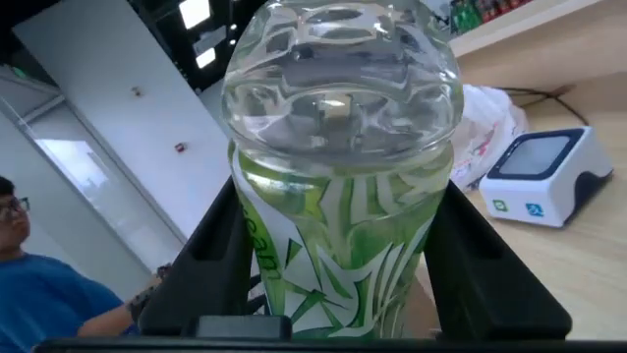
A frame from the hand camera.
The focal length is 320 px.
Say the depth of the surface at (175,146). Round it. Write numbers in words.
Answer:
three hundred forty centimetres
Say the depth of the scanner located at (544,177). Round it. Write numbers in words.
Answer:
thirty-five centimetres
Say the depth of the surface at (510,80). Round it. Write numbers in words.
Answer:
seventy-six centimetres
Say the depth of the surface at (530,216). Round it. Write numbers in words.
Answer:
thirty-eight centimetres
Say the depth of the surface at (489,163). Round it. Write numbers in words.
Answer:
fifty centimetres
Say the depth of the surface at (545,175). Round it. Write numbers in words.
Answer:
thirty-five centimetres
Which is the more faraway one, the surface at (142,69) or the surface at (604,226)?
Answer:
the surface at (142,69)
